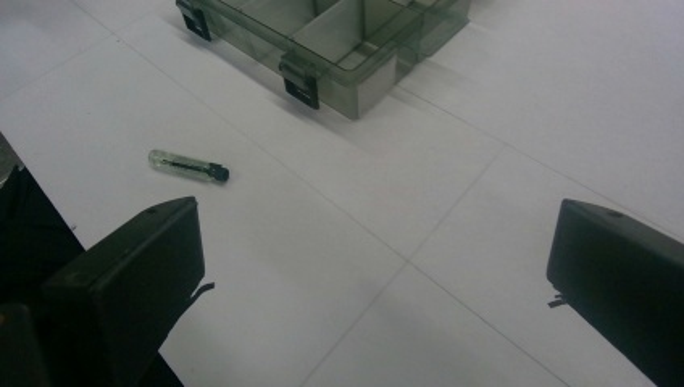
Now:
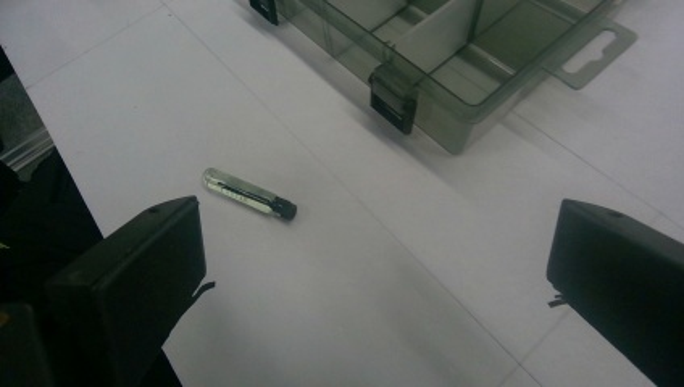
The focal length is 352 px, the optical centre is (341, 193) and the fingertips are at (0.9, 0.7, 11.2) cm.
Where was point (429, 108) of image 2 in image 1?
[329, 86]
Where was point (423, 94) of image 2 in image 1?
[320, 73]
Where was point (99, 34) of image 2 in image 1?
[54, 61]
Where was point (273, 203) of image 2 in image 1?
[208, 170]
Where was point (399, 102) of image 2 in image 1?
[301, 80]
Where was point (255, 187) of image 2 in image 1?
[192, 160]
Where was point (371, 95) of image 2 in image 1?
[285, 82]
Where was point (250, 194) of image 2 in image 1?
[189, 165]
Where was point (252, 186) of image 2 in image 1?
[190, 159]
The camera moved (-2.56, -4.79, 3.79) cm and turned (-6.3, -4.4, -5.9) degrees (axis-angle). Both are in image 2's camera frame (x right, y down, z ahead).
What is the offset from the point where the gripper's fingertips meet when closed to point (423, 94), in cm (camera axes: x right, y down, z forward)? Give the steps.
Match in image 1: (320, 73)
Lens distortion: small
Without the rotation = (320, 73) rotated by (6.3, 4.4, 5.9) degrees = (362, 28)
Parallax in y = 28 − 94 = -66 px
Pixels from centre = 28 − 193 = -165 px
Depth = (focal length × move down − pixels from centre × move ahead) ÷ parallax = (352 × (-4.79) − (-165) × 3.79) ÷ (-66) = (-1686.08 − (-625.35)) ÷ (-66) = -1060.73 ÷ (-66) = 16.1 cm
Right of the camera = (x − centre x) × depth ÷ focal length = (423 − 341) × 16.1 ÷ 352 = 3.8 cm
Down from the camera = (y − centre y) × depth ÷ focal length = (94 − 193) × 16.1 ÷ 352 = -4.5 cm
From the fingertips = (right, down, depth) − fingertips = (3.8, -4.5, 16.1) − (0.9, 0.7, 11.2) = (2.9, -5.2, 4.9) cm
Between the fingers? no
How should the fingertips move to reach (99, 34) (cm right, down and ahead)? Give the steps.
Match in image 1: (54, 61)
Lens distortion: small
Without the rotation = (54, 61) rotated by (6.3, 4.4, 5.9) degrees = (100, -4)
Parallax in y = -4 − 34 = -38 px
Pixels from centre = -4 − 193 = -197 px
Depth = (focal length × move down − pixels from centre × move ahead) ÷ parallax = (352 × (-4.79) − (-197) × 3.79) ÷ (-38) = (-1686.08 − (-746.63)) ÷ (-38) = -939.45 ÷ (-38) = 24.7 cm
Right of the camera ≈ -17.2 cm
Down from the camera ≈ -11.3 cm
From the fingertips = (right, down, depth) − fingertips = (-17.2, -11.3, 24.7) − (0.9, 0.7, 11.2) = (-18.1, -12.0, 13.5) cm
Between the fingers? no
